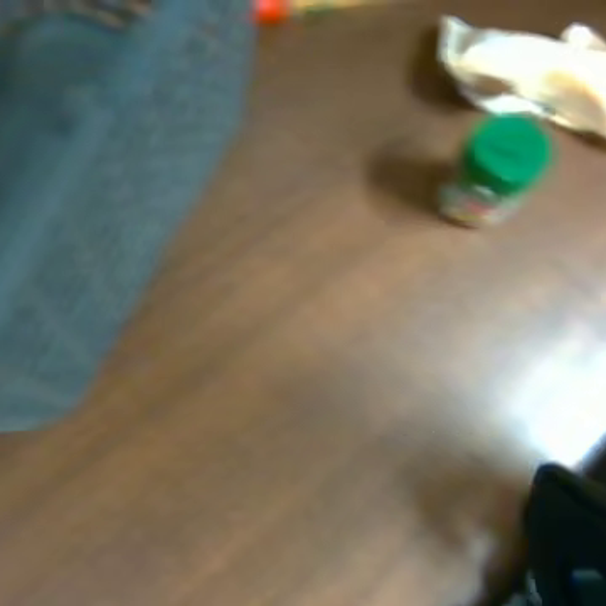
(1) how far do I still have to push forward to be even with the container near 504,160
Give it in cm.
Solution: approximately 36.5 centimeters
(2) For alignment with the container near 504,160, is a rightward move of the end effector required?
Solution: yep
